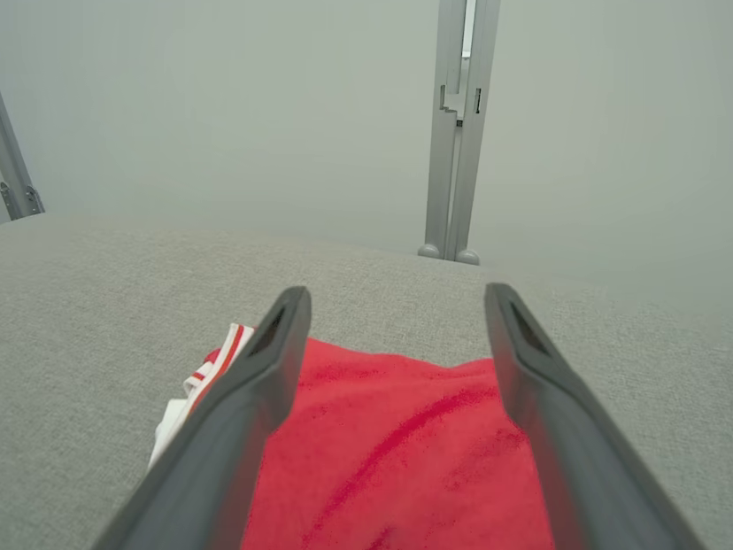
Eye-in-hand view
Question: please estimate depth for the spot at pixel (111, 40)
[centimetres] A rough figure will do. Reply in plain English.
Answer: The spot at pixel (111, 40) lies at roughly 80cm from the camera.

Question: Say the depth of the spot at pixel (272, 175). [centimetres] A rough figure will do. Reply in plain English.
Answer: From the lens, the spot at pixel (272, 175) is about 82cm away.

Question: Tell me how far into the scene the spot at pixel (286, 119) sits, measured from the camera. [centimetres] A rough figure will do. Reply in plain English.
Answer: The distance between the lens and the spot at pixel (286, 119) is 76cm.

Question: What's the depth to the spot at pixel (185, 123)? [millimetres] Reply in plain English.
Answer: In camera coordinates, the spot at pixel (185, 123) has a depth of 833mm.

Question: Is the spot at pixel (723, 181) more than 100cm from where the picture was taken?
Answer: No.

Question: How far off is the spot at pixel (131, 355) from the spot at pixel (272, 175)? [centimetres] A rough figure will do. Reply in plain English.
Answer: The distance of the spot at pixel (272, 175) from the spot at pixel (131, 355) is about 56cm.

